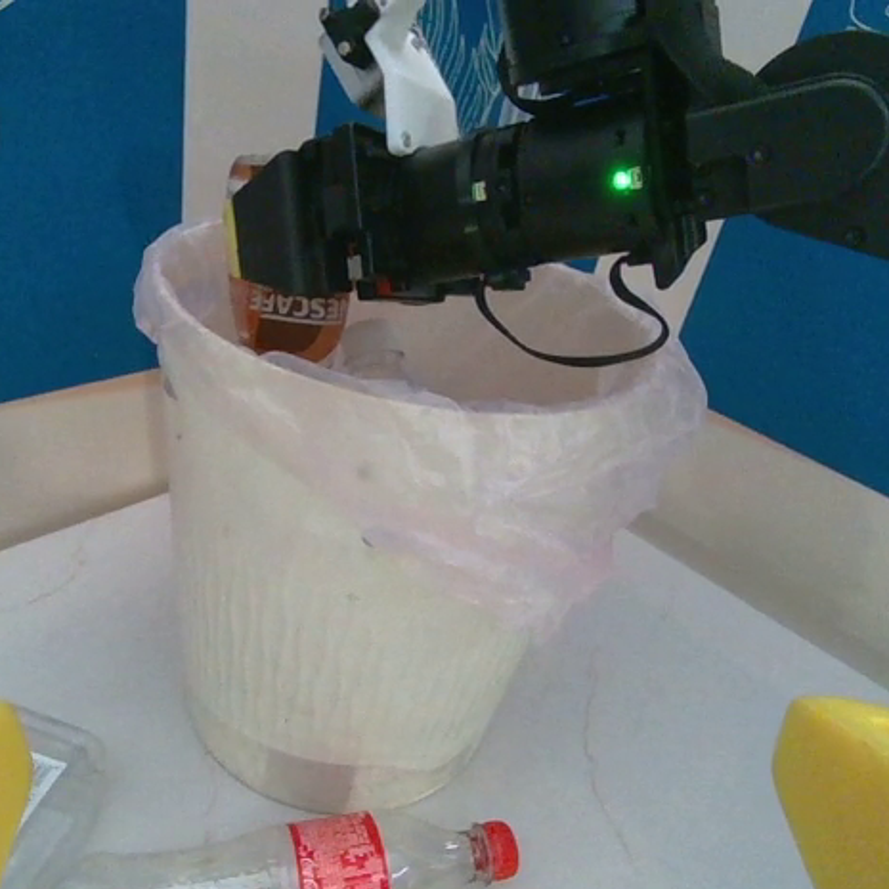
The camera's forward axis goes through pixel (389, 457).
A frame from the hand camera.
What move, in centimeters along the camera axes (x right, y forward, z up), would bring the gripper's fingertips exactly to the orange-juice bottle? (-4.4, 26.9, 9.8)
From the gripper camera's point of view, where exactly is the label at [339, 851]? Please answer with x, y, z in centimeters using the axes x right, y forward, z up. (-2.5, 37.6, -19.8)
